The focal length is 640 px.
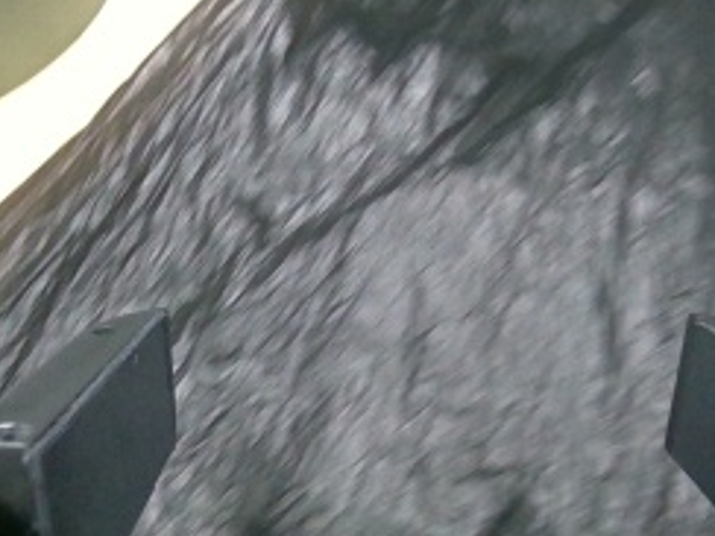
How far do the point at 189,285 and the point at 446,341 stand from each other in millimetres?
60

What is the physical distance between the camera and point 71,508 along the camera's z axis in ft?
0.219

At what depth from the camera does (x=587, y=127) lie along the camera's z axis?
0.178m

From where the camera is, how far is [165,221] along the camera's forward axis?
0.157 m

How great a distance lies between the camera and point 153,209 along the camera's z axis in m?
0.158

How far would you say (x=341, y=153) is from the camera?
0.558ft

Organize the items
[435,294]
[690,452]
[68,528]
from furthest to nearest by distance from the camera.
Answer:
[435,294]
[690,452]
[68,528]

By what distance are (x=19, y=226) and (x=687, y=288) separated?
16.1 cm

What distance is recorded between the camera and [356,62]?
0.620 ft

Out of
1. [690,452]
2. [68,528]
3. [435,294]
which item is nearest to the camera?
[68,528]

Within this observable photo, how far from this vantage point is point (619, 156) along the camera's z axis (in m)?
0.173

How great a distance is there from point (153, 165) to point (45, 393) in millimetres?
105

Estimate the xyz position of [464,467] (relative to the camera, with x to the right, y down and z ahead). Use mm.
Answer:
(22, 40, 127)

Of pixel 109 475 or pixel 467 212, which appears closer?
pixel 109 475

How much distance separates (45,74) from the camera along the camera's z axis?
182 mm

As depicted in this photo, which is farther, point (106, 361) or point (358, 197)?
point (358, 197)

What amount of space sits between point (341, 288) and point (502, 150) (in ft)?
0.200

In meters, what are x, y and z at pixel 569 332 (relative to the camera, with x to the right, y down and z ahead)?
(0.048, 0.015, 0.144)

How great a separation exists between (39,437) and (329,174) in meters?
0.115

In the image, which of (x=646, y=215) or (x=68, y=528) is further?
(x=646, y=215)

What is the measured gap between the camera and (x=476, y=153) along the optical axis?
0.172 m

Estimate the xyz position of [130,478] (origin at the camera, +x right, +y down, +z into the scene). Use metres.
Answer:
(-0.029, 0.027, 0.081)

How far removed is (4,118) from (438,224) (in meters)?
0.119
